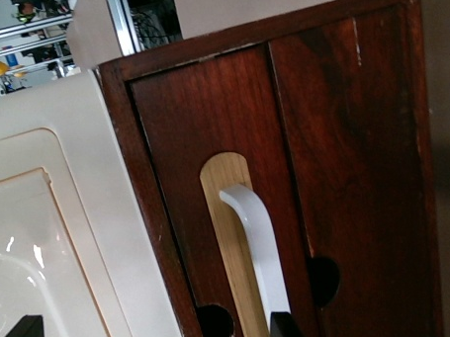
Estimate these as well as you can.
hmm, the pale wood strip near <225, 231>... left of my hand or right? Right.
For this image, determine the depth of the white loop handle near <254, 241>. 201 millimeters.
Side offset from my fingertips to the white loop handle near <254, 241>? 50 millimeters right.
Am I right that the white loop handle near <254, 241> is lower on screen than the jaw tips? No.
